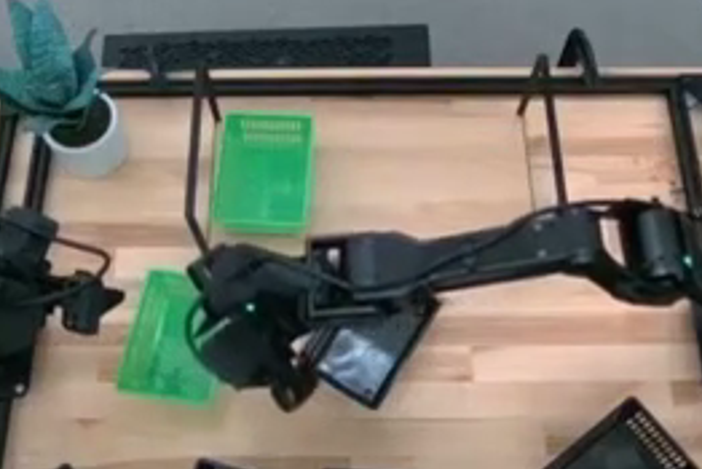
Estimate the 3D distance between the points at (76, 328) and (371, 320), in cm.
28.1
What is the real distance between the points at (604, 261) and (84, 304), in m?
0.471
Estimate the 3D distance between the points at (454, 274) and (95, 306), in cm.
33.9
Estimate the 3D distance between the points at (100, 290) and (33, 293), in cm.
7.8
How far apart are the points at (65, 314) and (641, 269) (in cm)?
53.0
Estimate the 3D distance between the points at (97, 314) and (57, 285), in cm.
6.6
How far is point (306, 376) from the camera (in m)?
0.881
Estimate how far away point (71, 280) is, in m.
0.813
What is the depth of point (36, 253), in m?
0.825
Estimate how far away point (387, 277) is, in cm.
74.2
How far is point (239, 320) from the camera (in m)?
0.813
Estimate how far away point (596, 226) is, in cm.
71.2
